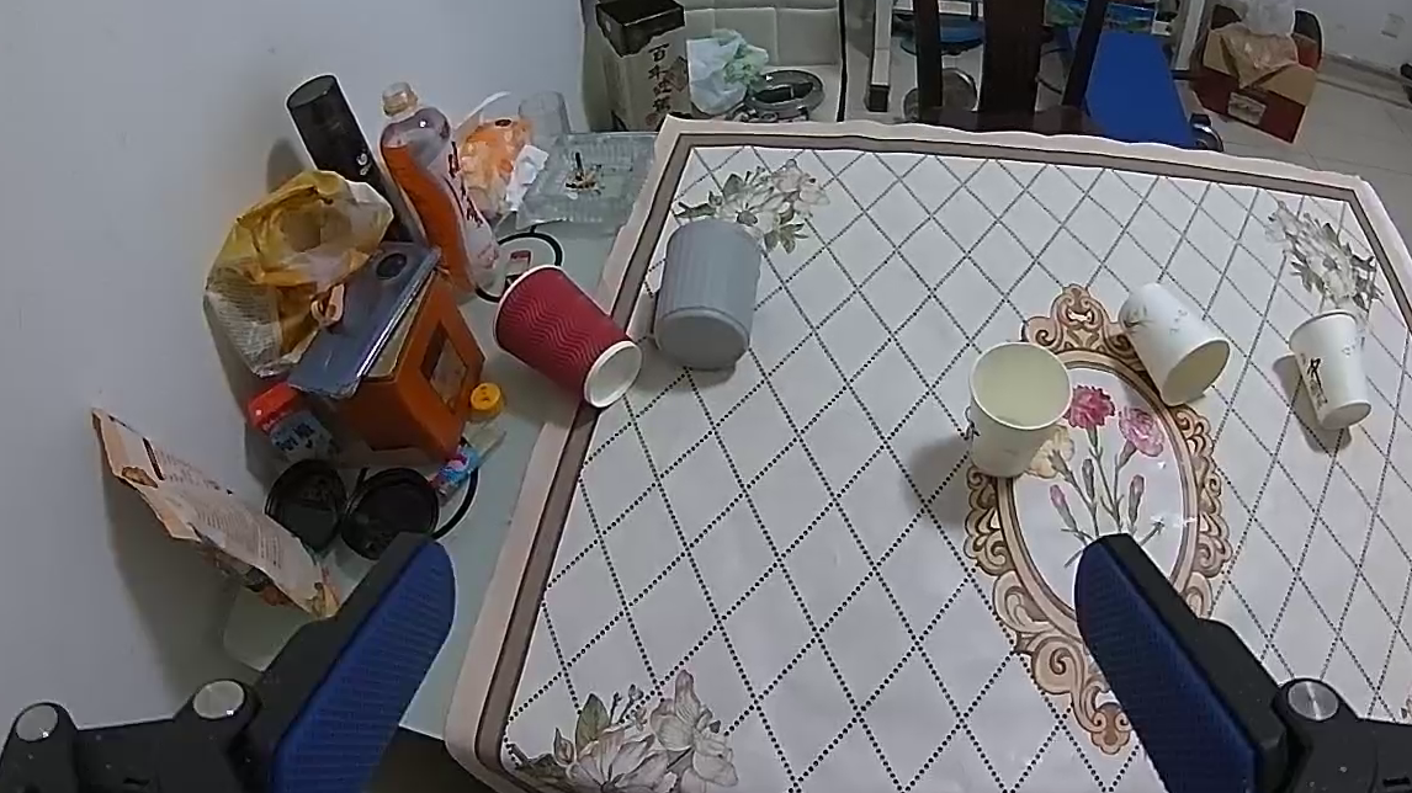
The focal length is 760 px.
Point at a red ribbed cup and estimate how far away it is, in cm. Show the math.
Location: (564, 333)
Opposite edges: (508, 286), (622, 395)
Apparent span = sqrt((622 - 508)^2 + (395 - 286)^2) = 158 px
True span ≈ 13.7 cm
Distance from the camera = focal length * true span / apparent span = 760 * 13.7 / 158 = 65.9 cm
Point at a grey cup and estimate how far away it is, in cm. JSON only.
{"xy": [709, 296], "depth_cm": 61.5}
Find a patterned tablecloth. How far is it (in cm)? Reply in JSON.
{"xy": [755, 591], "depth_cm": 52.2}
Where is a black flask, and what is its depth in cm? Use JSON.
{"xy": [330, 136], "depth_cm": 58.9}
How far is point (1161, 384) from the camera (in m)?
0.565
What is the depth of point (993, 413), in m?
0.507
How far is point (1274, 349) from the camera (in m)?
0.614
